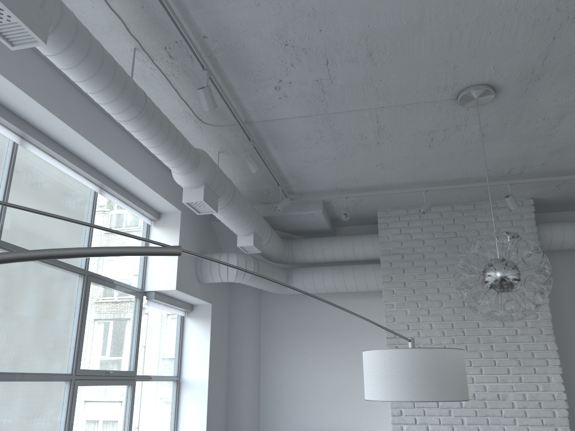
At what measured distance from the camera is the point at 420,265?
5.43 meters

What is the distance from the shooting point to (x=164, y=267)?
4735 mm

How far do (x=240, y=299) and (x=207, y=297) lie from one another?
30.8 inches

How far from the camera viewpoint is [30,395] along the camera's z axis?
19.0 m

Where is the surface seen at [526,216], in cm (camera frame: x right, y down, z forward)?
(257, 1, 534)

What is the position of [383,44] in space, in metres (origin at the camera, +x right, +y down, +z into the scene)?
(0.56, -1.01, 2.93)

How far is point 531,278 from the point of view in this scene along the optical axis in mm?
2795

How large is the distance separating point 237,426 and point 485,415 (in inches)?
105

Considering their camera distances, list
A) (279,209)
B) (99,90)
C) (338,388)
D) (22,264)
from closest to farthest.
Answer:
(99,90) → (279,209) → (338,388) → (22,264)

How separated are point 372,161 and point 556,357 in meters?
2.68

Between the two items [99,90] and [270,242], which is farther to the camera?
[270,242]

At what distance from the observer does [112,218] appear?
119ft

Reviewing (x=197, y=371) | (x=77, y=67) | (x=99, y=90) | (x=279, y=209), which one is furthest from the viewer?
(x=197, y=371)

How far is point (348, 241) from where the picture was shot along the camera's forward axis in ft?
19.1

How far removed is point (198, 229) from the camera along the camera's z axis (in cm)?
529

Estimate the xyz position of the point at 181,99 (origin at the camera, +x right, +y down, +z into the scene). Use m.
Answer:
(-0.74, -0.81, 3.48)

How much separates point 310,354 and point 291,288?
448cm

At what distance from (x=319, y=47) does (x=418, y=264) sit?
3161mm

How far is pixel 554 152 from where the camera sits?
14.2ft

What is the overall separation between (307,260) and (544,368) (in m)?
2.68

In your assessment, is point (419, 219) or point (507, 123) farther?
point (419, 219)

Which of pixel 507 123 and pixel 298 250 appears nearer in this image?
pixel 507 123

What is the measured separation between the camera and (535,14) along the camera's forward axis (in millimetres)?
2697
